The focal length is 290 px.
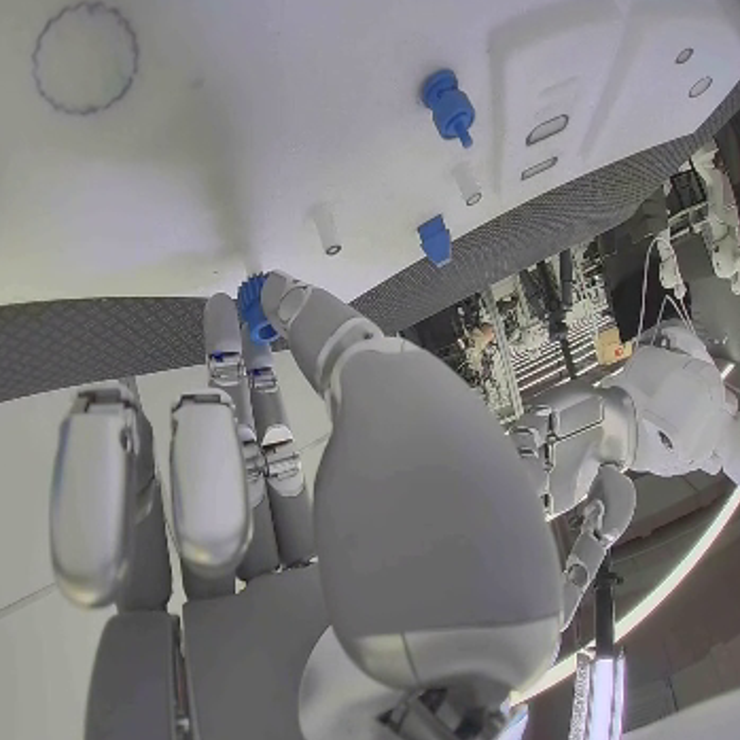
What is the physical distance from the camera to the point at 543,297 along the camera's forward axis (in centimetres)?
68.2

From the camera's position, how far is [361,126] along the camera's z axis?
0.304 feet

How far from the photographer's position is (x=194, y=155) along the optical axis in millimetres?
69

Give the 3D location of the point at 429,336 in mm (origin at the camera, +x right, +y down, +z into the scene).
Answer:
(389, -178, 1866)

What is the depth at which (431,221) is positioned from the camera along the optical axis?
191mm

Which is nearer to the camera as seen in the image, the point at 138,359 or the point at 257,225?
the point at 257,225

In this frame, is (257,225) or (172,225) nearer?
(172,225)

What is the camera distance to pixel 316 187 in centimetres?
11.5

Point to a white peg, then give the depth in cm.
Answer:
(323,230), 13.0 cm

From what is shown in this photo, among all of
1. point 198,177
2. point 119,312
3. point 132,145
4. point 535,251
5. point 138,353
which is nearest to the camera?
point 132,145

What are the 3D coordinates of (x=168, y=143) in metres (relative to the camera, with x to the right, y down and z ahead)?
(-0.055, -0.054, 0.060)

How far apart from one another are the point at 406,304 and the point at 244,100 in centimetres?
38.1

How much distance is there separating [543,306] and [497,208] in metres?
0.581

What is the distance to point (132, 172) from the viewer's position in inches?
2.34

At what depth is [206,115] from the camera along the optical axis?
60 mm

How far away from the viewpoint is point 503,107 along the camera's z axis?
96mm

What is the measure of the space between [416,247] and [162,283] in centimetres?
19.0

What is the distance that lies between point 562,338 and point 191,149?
0.804 meters
